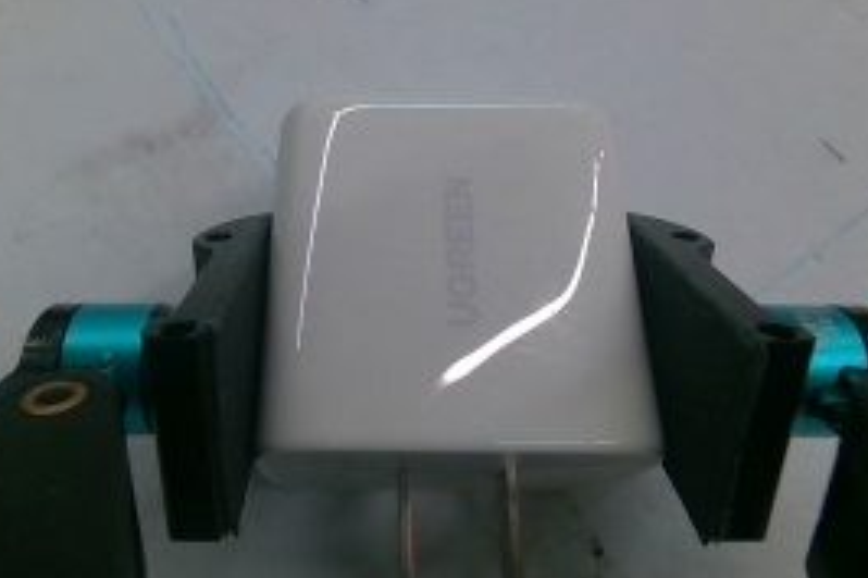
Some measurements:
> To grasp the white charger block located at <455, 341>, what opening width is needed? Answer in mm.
around 43 millimetres
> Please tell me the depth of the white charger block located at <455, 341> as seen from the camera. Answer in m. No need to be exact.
around 0.08 metres
